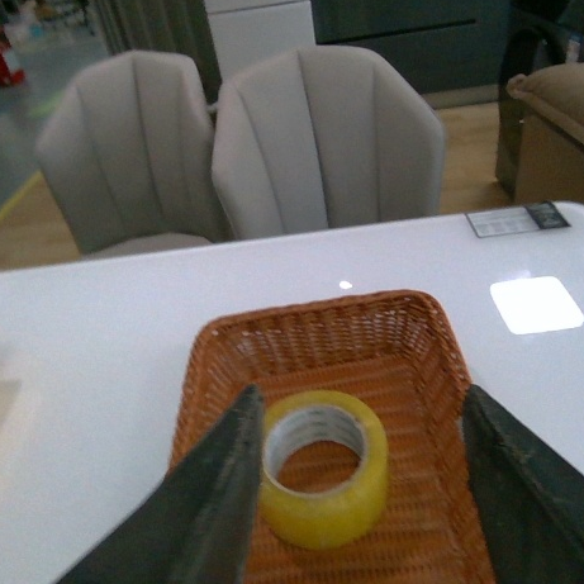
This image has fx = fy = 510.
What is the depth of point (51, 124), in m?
1.248
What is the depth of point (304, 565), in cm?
37.0
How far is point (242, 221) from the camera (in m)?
1.001
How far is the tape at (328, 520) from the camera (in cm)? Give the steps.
Real size ≈ 12.0 cm
Opposite edges: (320, 549), (329, 390)
Size in pixels = √((329 - 320)² + (549 - 390)²) = 159 px
Distance from the camera = focal length · real size / size in pixels = 510 · 12.0 / 159 = 38.5 cm
